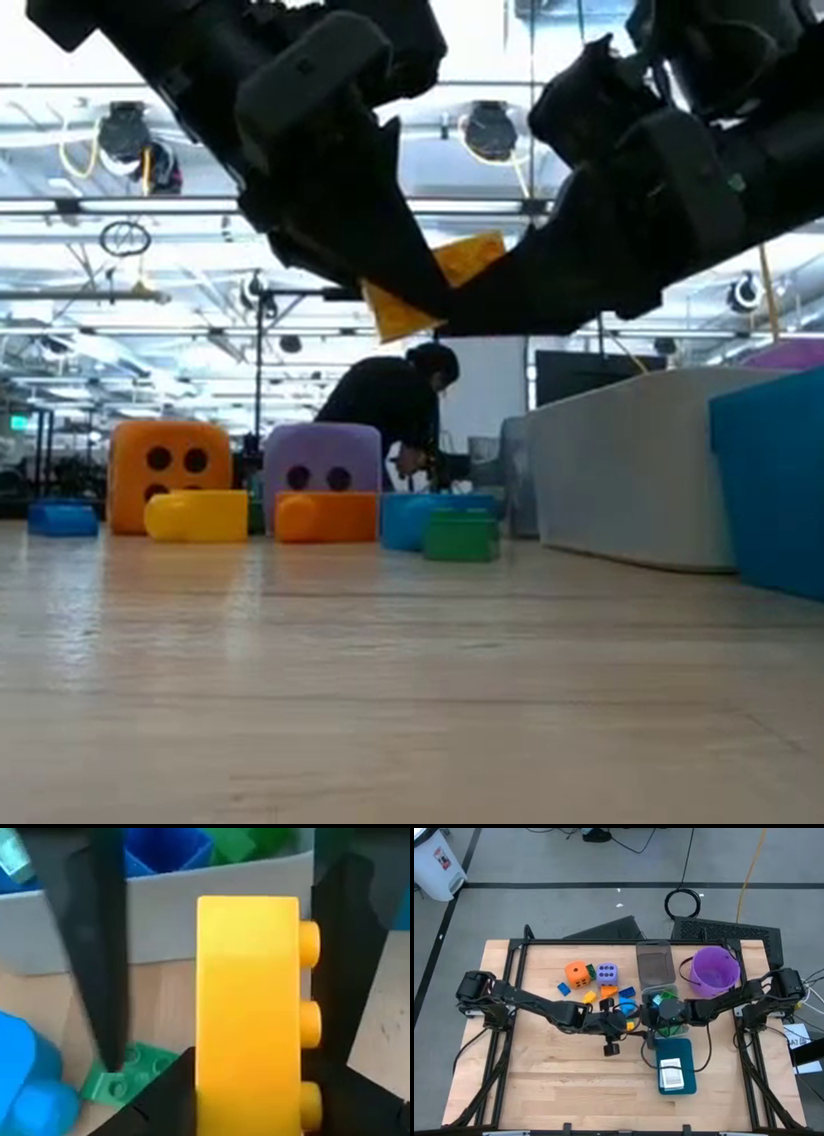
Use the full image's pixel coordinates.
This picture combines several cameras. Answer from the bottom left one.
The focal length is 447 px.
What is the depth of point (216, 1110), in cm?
8.2
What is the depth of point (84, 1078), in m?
0.22
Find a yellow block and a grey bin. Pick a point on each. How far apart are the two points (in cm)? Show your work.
Yellow block: at (242, 1034), depth ≈ 8.5 cm
Grey bin: at (173, 924), depth ≈ 20.4 cm
Difference in the image plane ≈ 4.2 cm
Depth difference = 20.4 - 8.5 = 11.9 cm
Straight-line distance = sqrt(difference in the image plane^2 + depth difference^2) = sqrt(4.2^2 + 11.9^2) = 12.6 cm
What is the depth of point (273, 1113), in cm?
8.3
